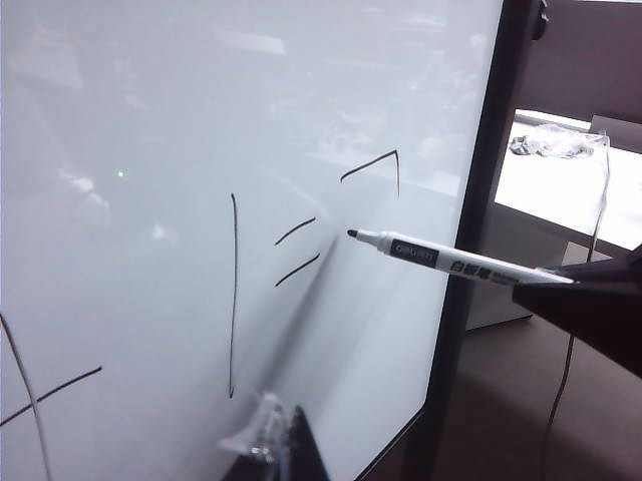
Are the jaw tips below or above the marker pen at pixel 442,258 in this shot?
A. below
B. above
A. below
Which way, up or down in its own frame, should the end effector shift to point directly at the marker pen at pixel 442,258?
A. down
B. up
A. down
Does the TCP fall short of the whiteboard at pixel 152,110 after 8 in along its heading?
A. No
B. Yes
A. No
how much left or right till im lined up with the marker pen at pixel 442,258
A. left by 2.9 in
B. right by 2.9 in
B. right by 2.9 in
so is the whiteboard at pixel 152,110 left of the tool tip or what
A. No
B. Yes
B. Yes
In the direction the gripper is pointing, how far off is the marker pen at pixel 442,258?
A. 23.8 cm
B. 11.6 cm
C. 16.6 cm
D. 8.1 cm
C. 16.6 cm
